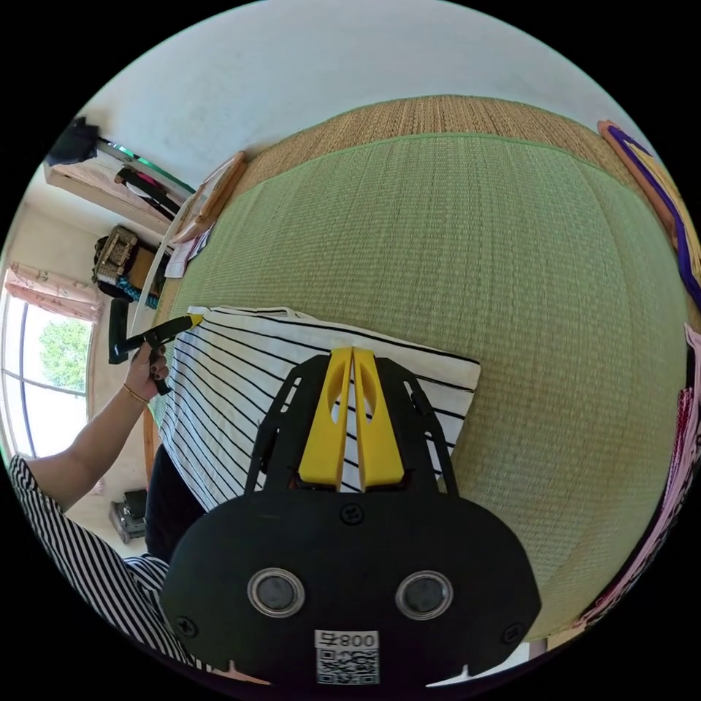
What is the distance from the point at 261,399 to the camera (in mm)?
244

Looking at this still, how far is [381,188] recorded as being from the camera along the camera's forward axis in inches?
8.98

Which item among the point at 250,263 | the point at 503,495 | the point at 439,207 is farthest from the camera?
the point at 250,263

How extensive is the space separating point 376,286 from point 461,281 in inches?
3.46

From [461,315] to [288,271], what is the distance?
23.7 centimetres

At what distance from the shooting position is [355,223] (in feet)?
0.78

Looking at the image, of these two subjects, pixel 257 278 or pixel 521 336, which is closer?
pixel 521 336

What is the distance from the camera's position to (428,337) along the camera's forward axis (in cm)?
18.1

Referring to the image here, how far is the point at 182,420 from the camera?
347mm

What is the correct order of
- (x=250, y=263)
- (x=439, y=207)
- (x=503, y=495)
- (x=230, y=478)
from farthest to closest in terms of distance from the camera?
(x=250, y=263), (x=230, y=478), (x=439, y=207), (x=503, y=495)

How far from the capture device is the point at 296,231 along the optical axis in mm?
285

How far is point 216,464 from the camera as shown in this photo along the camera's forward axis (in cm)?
26.9

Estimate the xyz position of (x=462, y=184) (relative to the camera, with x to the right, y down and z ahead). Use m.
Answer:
(0.132, -0.211, 0.178)

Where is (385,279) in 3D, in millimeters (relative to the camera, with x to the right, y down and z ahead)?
(33, -82, 209)

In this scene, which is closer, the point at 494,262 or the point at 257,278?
the point at 494,262

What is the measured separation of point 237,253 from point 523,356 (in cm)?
50.2

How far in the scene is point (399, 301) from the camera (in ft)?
0.65

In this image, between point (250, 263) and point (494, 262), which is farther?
point (250, 263)

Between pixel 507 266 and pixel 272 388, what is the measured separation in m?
0.29

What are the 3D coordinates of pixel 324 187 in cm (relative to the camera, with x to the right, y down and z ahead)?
(-5.1, -28.7, 27.8)

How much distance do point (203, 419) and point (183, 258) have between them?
2.087 ft

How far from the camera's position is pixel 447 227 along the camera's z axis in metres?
0.18

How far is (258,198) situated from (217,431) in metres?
0.51
